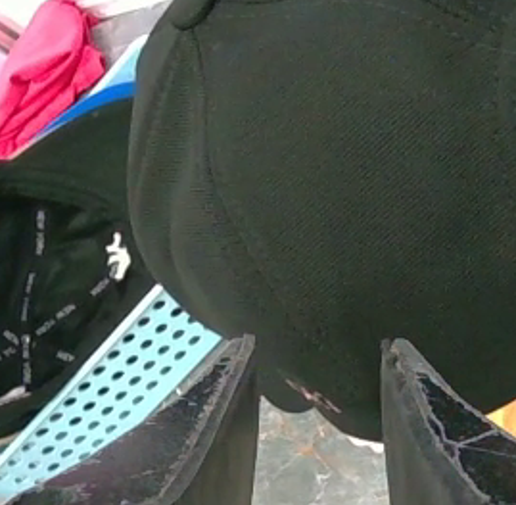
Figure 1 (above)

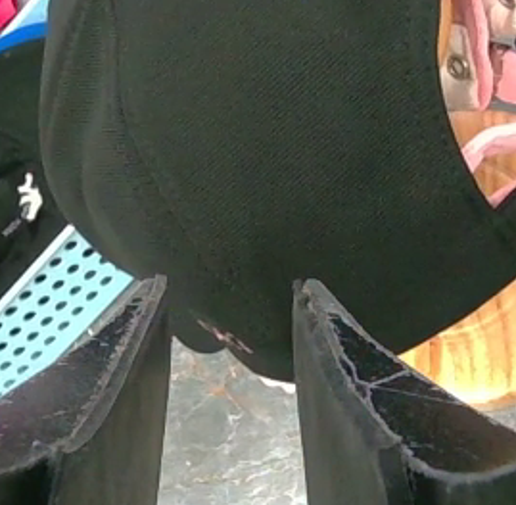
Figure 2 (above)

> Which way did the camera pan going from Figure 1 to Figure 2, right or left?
right
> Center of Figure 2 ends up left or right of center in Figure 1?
right
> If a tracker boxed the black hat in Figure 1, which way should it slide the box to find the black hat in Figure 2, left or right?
left
